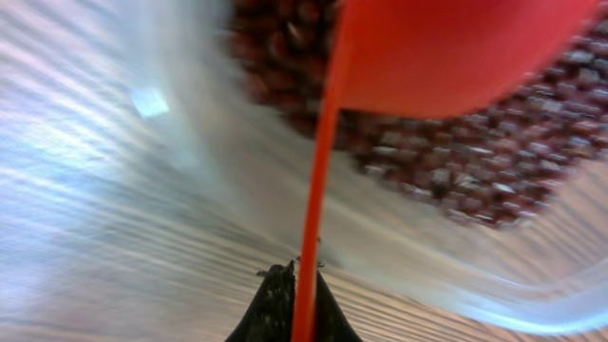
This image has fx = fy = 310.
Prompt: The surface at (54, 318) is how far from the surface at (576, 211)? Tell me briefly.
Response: 291 millimeters

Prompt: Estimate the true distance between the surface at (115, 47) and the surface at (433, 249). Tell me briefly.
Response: roughly 177 millimeters

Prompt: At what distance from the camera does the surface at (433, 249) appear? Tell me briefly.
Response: It's 174 millimeters away.

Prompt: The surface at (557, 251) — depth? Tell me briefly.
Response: 194 millimeters from the camera.

